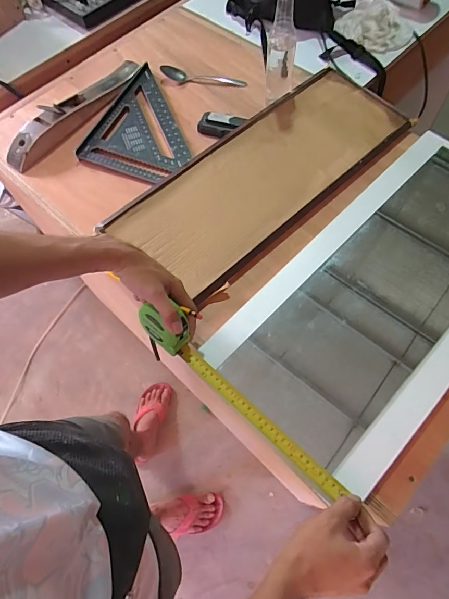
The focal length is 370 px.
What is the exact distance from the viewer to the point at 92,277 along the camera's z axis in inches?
57.13

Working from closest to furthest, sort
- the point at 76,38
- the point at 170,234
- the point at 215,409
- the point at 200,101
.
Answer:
the point at 170,234 → the point at 200,101 → the point at 76,38 → the point at 215,409

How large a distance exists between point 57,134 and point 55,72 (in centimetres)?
27.0

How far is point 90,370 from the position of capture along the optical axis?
1.38m

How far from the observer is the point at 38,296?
4.912 feet

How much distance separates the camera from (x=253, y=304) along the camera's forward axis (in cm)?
57.6

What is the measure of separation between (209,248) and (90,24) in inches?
29.37

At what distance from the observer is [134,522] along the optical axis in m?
0.41

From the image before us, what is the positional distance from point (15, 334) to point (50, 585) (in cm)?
135.1

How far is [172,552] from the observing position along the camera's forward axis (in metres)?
0.68

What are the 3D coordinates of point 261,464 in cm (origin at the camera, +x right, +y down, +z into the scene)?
(12.1, 54.3, 121.8)

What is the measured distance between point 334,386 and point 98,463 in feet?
8.01

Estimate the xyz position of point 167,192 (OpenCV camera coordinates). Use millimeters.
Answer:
(-103, -195, 679)

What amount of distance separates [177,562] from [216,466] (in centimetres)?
56.3

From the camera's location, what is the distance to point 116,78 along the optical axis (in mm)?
836

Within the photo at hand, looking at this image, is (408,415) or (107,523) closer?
(107,523)

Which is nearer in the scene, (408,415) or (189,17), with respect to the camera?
(408,415)

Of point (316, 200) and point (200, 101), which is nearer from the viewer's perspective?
point (316, 200)

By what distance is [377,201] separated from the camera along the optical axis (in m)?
0.65

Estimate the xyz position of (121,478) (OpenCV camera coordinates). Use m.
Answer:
(-0.117, 0.203, 0.422)

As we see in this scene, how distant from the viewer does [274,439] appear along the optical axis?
0.49m

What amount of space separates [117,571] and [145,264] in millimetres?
341

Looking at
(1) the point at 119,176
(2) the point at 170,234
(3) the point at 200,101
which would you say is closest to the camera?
(2) the point at 170,234
